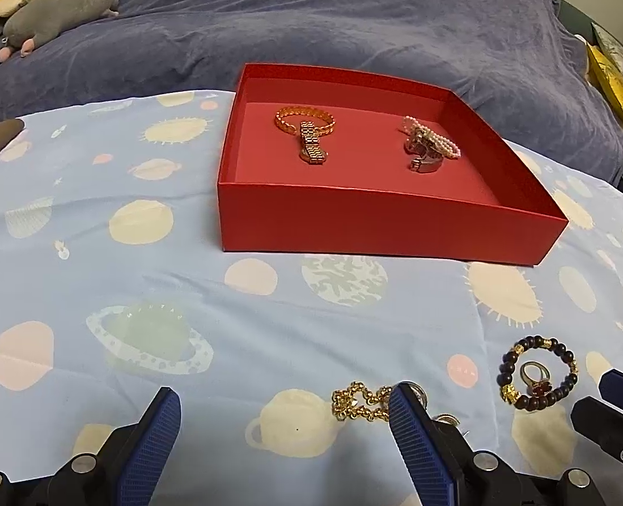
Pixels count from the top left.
Query: What's the camera depth reading for pixel (165,277)?
1: 46 millimeters
2: 23 millimeters
3: 186 millimeters
4: 92 millimeters
Result: 3
Query: Which object has the greater depth, pixel (211,77) or pixel (112,378)?
1: pixel (211,77)
2: pixel (112,378)
Result: 1
Query: Depth to pixel (76,475), please.
1: 55 millimeters
2: 35 millimeters
Result: 1
Query: Between pixel (359,376) and pixel (112,378), what's the distance?
1: 220 millimeters
2: 65 millimeters
3: 120 millimeters
4: 402 millimeters
Result: 3
Query: Are the camera and pixel (91,268) separated by more than 100 millimeters?
1: Yes
2: No
Result: 1
